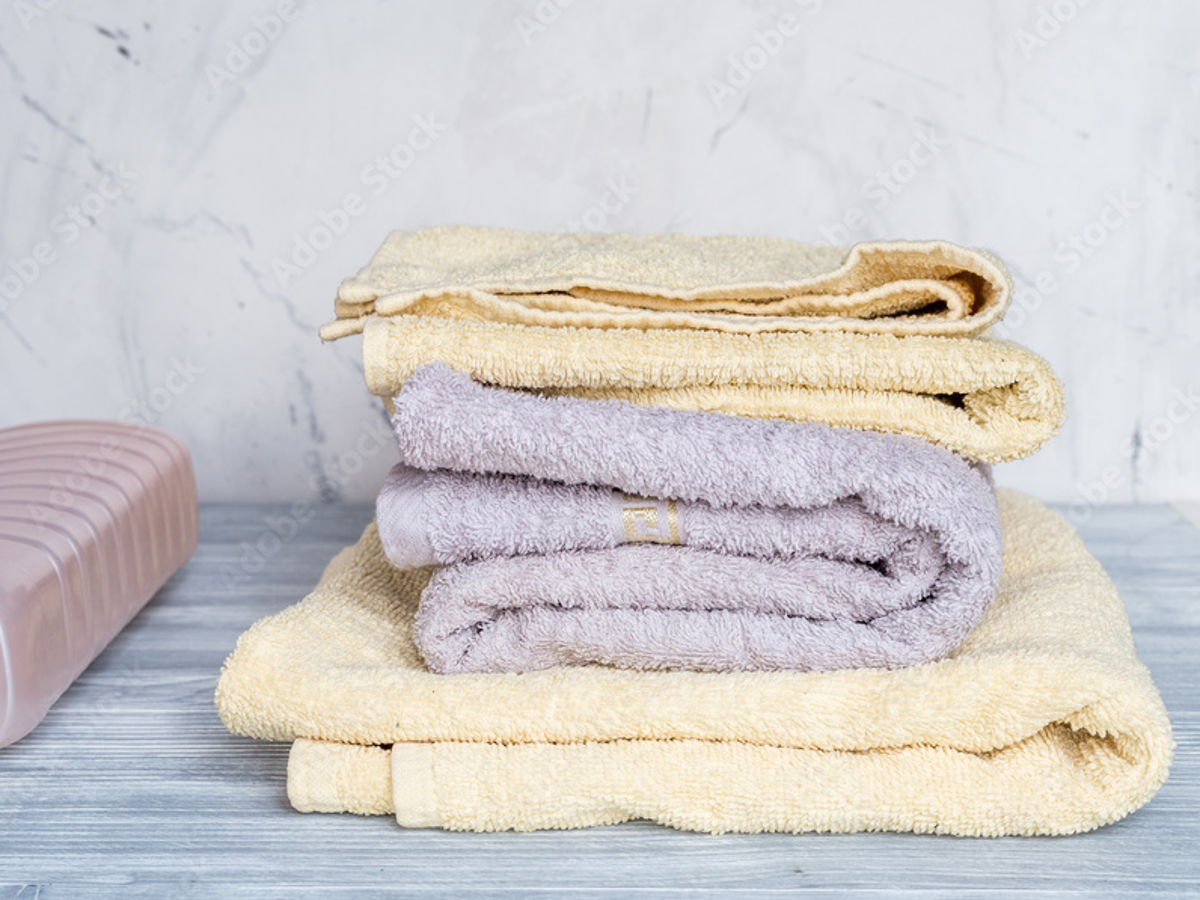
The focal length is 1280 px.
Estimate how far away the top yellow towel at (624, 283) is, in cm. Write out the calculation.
Edges: (341, 283), (1010, 279)
Real span ~ 33.5 cm
Span in the image = sqrt((1010 - 341)**2 + (283 - 279)**2) = 669 px
Distance from the camera = focal length * real span / span in the image = 1280 * 33.5 / 669 = 64.1 cm
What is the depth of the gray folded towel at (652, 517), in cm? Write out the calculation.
Edges: (377, 505), (992, 599)
Real span ~ 29.5 cm
Span in the image = sqrt((992 - 377)**2 + (599 - 505)**2) = 622 px
Distance from the camera = focal length * real span / span in the image = 1280 * 29.5 / 622 = 60.7 cm
